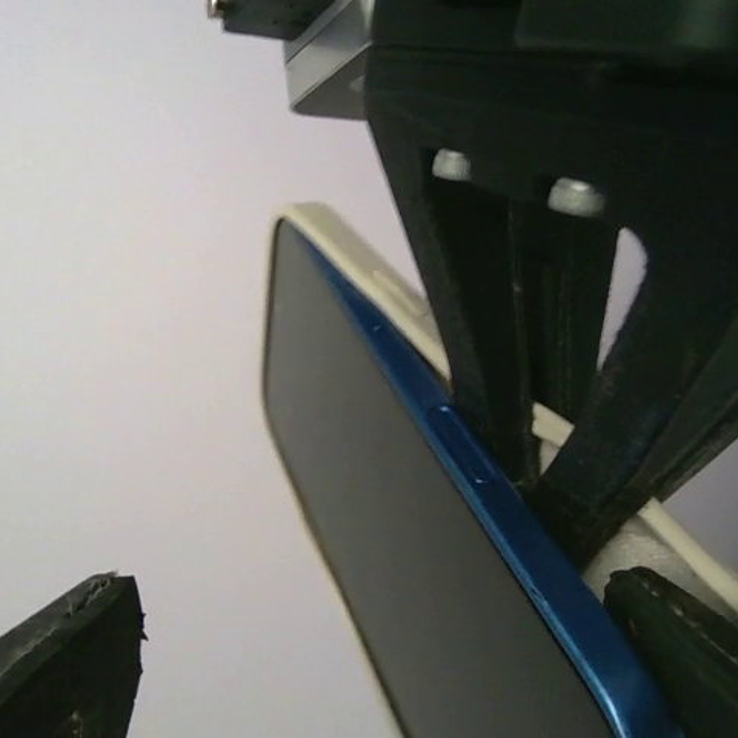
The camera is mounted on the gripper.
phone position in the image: <378, 523>
